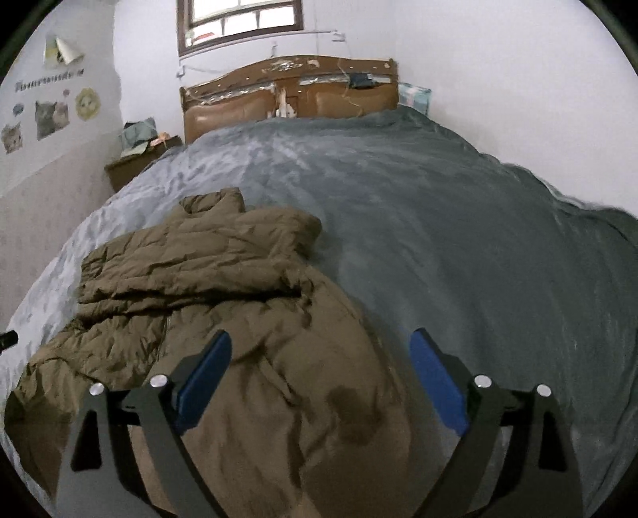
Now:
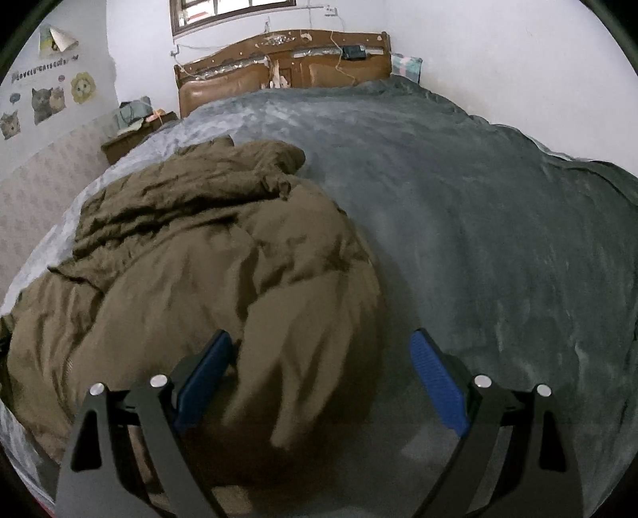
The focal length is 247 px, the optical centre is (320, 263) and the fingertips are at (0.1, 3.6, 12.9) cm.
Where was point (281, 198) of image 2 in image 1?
[303, 298]
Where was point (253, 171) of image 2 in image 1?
[271, 260]
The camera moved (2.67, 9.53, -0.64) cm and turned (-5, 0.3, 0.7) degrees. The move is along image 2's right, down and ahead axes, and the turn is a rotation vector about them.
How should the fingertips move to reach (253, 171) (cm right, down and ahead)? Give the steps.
Same point in image 1: (271, 260)
Lens distortion: too large to triangulate
Estimated depth ~ 30.9 cm
Right of the camera ~ -9.0 cm
Down from the camera ~ -12.4 cm
Offset = (right, down, depth) - fingertips = (-9.0, -12.4, 30.9) - (0.1, 3.6, 12.9) = (-9.1, -16.0, 18.0) cm
Between the fingers? no
